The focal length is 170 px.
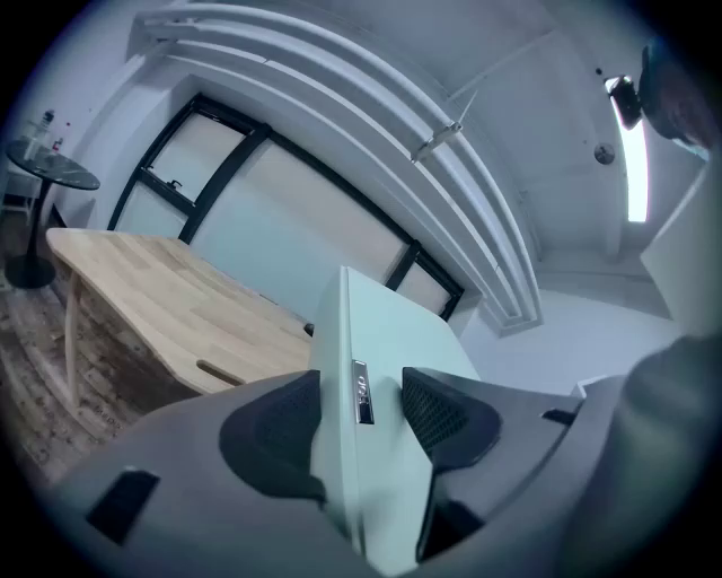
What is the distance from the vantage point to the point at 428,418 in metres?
0.067

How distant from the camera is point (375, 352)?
0.111 metres

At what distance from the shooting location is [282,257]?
1.206m

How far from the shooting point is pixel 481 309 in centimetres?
165.4

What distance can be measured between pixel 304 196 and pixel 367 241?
2.036ft

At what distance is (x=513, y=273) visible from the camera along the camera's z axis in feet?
4.147

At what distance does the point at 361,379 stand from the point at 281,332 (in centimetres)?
63.9

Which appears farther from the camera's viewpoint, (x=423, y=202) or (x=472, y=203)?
(x=423, y=202)

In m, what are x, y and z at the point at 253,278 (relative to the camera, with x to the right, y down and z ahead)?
(-0.805, -0.085, 1.153)

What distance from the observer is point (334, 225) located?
4.267 feet

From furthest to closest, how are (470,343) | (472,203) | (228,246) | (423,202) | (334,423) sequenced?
1. (470,343)
2. (423,202)
3. (228,246)
4. (472,203)
5. (334,423)

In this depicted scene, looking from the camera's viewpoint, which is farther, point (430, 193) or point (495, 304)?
point (495, 304)

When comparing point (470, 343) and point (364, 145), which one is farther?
point (470, 343)

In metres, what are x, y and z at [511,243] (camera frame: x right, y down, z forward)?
(1.165, -0.359, 1.041)

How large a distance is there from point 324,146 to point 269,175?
47.8 centimetres

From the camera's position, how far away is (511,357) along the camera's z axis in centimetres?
174.1

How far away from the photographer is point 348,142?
3.044 feet

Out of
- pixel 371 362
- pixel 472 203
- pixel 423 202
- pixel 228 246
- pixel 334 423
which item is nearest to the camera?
pixel 334 423

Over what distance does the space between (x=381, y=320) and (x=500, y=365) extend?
2.689 metres

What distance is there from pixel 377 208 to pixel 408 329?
1.409 m

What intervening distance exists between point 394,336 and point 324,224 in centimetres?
130.5

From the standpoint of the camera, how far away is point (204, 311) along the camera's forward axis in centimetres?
40.9

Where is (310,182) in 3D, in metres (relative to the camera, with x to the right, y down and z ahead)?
(-0.392, -0.843, 1.181)
